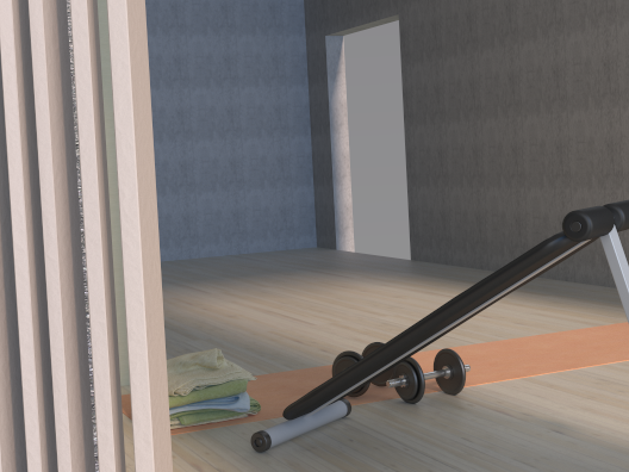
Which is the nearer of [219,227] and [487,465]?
[487,465]

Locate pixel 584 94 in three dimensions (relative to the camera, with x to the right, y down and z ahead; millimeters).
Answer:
(1714, -897, 6691)

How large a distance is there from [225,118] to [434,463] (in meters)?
7.33

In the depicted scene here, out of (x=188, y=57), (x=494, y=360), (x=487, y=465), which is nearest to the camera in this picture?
(x=487, y=465)

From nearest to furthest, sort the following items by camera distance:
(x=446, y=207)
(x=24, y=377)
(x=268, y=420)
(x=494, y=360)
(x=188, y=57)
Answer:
(x=24, y=377), (x=268, y=420), (x=494, y=360), (x=446, y=207), (x=188, y=57)

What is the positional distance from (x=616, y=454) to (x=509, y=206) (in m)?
4.52

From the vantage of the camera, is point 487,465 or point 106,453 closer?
point 106,453

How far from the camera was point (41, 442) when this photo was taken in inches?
32.3

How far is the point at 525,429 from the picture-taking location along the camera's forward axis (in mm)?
3457

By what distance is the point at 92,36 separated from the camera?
32.9 inches

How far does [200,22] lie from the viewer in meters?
9.99

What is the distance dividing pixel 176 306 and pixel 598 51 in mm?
3102

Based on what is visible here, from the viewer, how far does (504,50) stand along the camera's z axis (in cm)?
743

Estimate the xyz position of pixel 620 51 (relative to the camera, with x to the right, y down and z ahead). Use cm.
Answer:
(185, -111, 636)

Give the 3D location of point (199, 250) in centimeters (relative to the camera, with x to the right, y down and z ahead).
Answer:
(-110, 14, 1010)

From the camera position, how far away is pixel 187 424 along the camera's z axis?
369 cm

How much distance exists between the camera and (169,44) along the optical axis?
988 centimetres

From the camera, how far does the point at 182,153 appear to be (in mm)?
9986

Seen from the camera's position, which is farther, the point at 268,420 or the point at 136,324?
the point at 268,420

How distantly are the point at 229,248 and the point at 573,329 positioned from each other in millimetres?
5429

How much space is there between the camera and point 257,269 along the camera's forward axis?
876 cm

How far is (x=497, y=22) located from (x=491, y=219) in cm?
143

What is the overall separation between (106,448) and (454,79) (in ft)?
24.4
